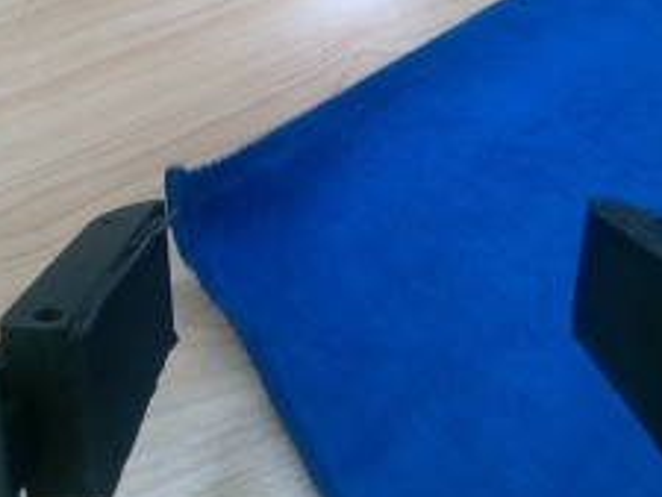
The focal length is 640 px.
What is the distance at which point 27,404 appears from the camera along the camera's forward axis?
7.0 centimetres

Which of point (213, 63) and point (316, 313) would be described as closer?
point (316, 313)

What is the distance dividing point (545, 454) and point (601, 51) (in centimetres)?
14.1

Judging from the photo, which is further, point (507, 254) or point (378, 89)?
point (378, 89)

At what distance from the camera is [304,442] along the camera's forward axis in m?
0.154

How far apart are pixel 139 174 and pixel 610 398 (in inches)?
5.59

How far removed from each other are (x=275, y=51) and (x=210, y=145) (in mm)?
46

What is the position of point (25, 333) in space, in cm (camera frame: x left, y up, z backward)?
(3.3, -0.9, -6.7)

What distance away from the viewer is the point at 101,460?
7.5cm

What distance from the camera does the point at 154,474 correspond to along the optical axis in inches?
5.88

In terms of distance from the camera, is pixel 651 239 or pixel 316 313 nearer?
pixel 651 239

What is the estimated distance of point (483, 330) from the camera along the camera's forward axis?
16.8cm

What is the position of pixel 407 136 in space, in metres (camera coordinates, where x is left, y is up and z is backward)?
(-0.024, 0.035, -0.198)

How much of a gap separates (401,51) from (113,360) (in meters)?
0.172

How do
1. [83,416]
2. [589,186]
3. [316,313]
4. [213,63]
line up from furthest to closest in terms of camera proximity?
1. [213,63]
2. [589,186]
3. [316,313]
4. [83,416]

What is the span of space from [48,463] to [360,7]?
0.651ft

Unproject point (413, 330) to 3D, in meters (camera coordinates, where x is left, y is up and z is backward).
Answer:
(-0.021, -0.021, -0.168)

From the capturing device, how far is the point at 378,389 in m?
0.160

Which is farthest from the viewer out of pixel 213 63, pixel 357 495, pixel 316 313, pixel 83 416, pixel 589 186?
pixel 213 63

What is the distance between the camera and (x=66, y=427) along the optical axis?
7.1cm

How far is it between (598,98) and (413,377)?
0.116m

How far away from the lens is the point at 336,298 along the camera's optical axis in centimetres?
17.2

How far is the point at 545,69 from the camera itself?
0.706 ft
